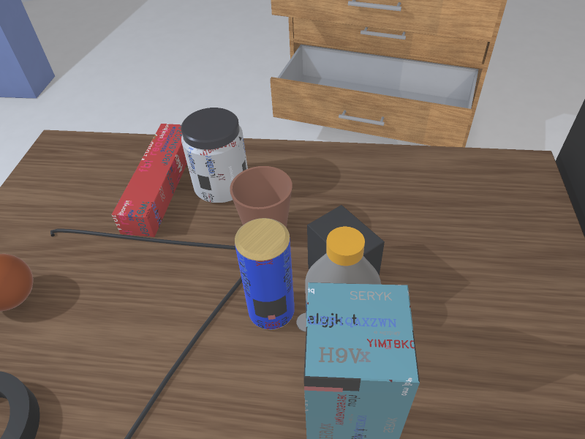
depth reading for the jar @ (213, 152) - 60.9 cm
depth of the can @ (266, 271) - 45.5 cm
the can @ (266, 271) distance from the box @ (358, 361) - 18.0 cm
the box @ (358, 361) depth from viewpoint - 29.1 cm
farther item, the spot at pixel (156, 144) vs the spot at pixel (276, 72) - The spot at pixel (276, 72)
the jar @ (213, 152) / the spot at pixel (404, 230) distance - 26.8 cm
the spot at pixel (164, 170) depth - 67.1 cm
